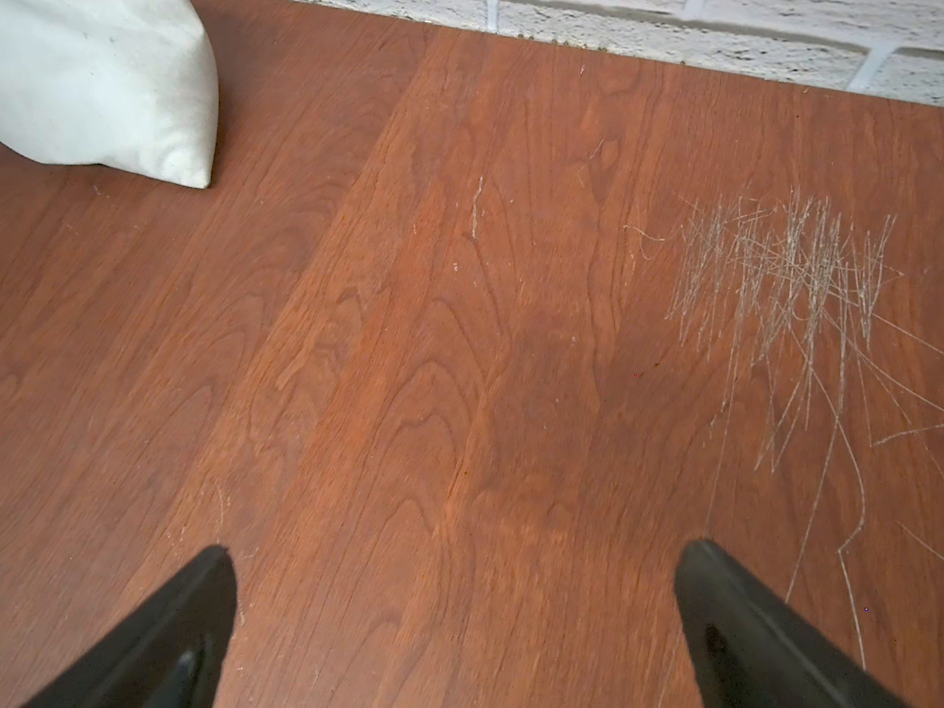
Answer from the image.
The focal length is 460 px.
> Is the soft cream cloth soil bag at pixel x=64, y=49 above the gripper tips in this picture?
Yes.
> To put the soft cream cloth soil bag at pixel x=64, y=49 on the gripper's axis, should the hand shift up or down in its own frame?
Up.
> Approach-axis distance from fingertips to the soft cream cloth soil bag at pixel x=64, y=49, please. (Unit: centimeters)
Approx. 30.6 cm.
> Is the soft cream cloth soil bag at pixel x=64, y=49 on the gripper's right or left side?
Left.
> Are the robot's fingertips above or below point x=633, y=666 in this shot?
Above.
